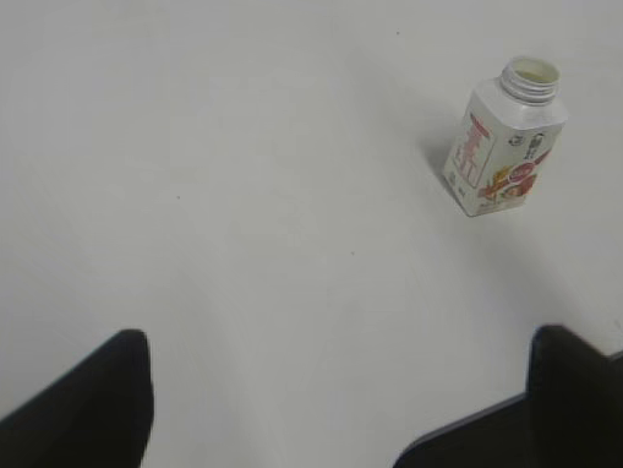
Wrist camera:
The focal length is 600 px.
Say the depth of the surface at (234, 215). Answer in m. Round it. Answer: It's about 0.45 meters away.
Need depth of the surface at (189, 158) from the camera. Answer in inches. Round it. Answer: The surface at (189, 158) sits about 19 inches away.
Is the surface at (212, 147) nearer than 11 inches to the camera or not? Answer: No
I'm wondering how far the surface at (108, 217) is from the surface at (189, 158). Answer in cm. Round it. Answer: ~8 centimeters
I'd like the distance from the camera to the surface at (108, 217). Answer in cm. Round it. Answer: The depth is 44 centimeters.
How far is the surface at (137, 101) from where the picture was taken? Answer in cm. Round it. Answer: 52 centimeters or so.
